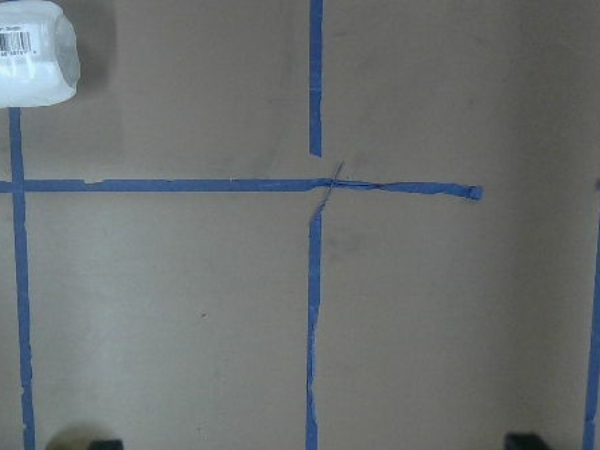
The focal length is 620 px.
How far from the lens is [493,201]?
522mm

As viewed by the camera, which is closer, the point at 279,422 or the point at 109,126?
the point at 109,126

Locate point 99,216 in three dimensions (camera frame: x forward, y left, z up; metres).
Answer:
(0.506, 0.166, 0.007)

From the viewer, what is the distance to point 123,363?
522 mm

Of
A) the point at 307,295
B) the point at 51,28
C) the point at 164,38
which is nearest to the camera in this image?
the point at 51,28

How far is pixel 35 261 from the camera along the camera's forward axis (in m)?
0.508

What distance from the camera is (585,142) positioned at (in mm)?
520

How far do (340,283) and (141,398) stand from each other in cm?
19.8

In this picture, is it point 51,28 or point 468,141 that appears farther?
point 468,141

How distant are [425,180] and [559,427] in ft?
0.807

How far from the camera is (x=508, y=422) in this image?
54.6cm

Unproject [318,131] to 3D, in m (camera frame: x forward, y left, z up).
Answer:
(0.507, -0.014, 0.076)

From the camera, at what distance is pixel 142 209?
507mm

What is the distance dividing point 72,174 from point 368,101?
0.249 metres

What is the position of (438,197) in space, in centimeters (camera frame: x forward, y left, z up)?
(51.9, -11.3, 2.3)

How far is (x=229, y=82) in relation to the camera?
19.62 inches

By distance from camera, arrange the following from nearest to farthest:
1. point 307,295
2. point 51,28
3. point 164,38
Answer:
1. point 51,28
2. point 164,38
3. point 307,295

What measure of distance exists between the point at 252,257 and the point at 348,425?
16.8 centimetres

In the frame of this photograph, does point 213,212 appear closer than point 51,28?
No

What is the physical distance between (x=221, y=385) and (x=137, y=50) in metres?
0.287

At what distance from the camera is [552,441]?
55.0cm

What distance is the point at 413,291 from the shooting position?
528mm

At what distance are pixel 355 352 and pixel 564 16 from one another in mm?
319
